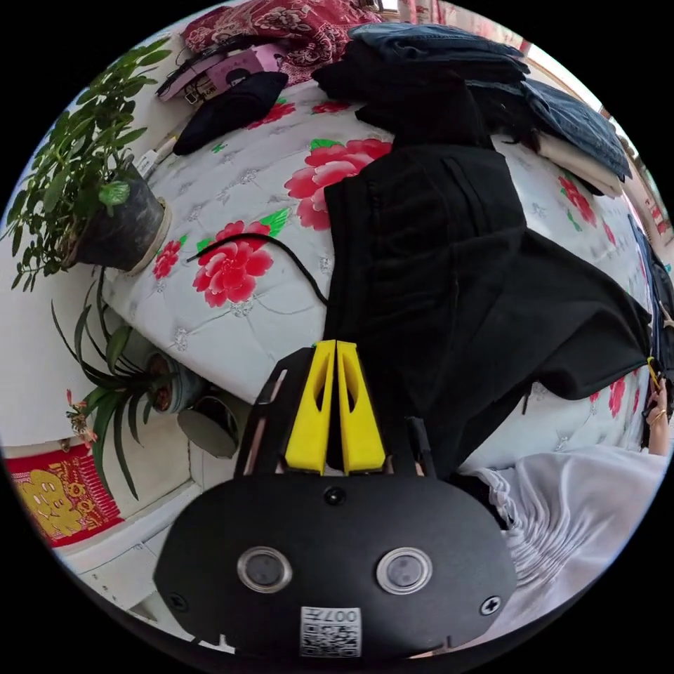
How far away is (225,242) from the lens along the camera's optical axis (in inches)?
9.62

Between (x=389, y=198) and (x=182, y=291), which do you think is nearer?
(x=389, y=198)

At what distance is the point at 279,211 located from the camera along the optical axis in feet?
0.773

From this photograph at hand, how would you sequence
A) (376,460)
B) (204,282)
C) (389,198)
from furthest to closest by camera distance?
(204,282)
(389,198)
(376,460)

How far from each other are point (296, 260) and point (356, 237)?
77 mm

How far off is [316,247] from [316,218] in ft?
0.147

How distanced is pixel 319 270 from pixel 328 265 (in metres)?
0.013

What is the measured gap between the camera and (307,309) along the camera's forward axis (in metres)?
0.223

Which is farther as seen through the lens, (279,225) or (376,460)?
(279,225)

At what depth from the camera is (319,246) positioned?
0.741ft

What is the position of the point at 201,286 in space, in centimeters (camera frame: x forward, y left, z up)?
(24.2, 20.4, 8.2)

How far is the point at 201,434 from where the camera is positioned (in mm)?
685

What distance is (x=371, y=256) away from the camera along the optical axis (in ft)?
0.677

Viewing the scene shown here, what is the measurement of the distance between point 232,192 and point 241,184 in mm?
20

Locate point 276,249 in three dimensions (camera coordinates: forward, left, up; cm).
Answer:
(23.2, 8.2, 12.0)

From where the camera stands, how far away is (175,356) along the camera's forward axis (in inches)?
9.94

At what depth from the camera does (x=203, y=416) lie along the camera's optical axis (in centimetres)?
64.2

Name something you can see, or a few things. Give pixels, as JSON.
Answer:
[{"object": "blue jeans", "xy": [435, 42]}]
